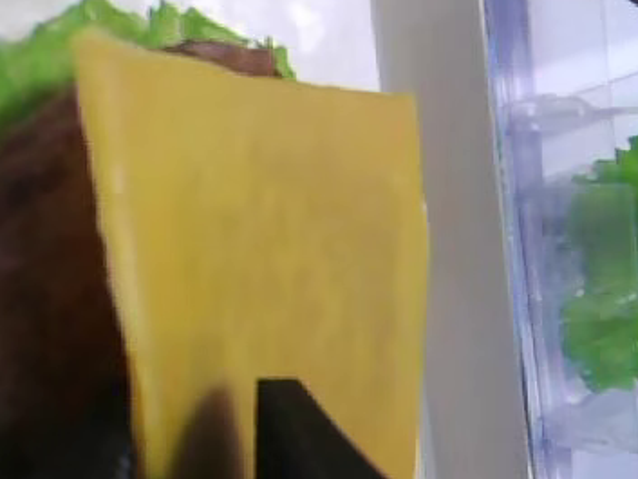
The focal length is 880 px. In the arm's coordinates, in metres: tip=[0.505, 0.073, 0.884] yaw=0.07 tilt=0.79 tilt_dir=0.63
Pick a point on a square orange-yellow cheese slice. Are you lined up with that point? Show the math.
Square orange-yellow cheese slice: pixel (248, 243)
Where the gripper would land if it went straight down: (204, 443)
Gap right in the picture ≈ 0.005 m
Gap up in the picture ≈ 0.028 m
Picture right, in the arm's axes = (cos(yaw), sin(yaw)) = (cos(0.07), sin(0.07)) = (0.998, 0.070)
Picture up, in the arm's axes = (-sin(yaw), cos(yaw)) = (-0.070, 0.998)
Move = gap right × picture right + gap up × picture up = 0.005 × (0.998, 0.070) + 0.028 × (-0.070, 0.998) = (0.003, 0.028) m
New position = tip + move = (0.505, 0.073) + (0.003, 0.028) = (0.508, 0.101) m
Distance to move = √(0.003² + 0.028²) = 0.028 m
Lined up (within 0.02 m)? 0.028 ≥ 0.02, so no
